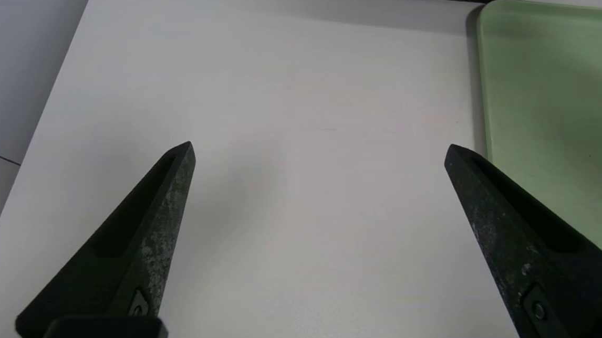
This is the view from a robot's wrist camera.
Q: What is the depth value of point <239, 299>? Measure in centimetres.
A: 27.3 cm
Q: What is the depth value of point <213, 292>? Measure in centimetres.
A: 27.4 cm
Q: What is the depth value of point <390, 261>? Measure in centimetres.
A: 28.7 cm
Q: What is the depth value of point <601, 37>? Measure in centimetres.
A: 36.7 cm
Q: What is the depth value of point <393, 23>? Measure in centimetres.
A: 36.6 cm
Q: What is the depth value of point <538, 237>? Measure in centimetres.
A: 8.1 cm
